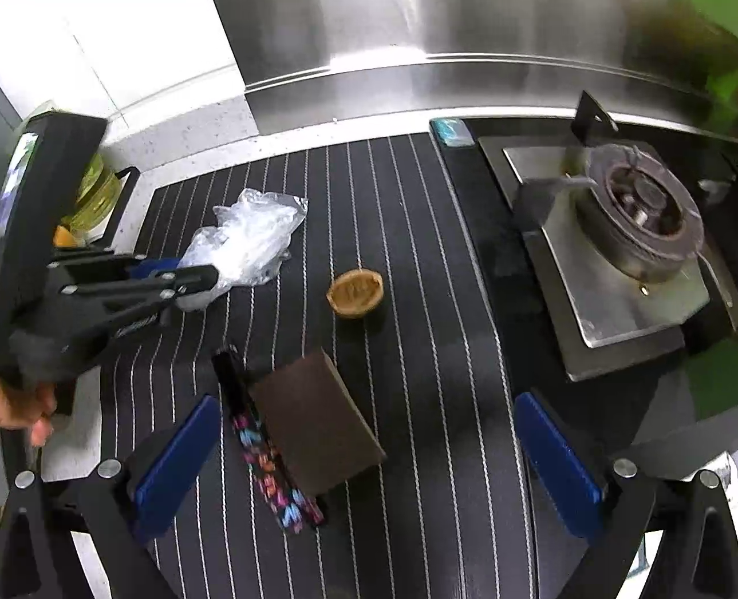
(1) Which of pixel (177,52) and pixel (250,523) is at the greater distance from the camera?
Solution: Pixel (177,52).
(2) What's the range from the camera to pixel (263,511)?
Solution: 18.0 cm.
(3) I'm trying to figure out if pixel (594,154) or pixel (190,68) is closer to the camera. Which?
Solution: Pixel (594,154).
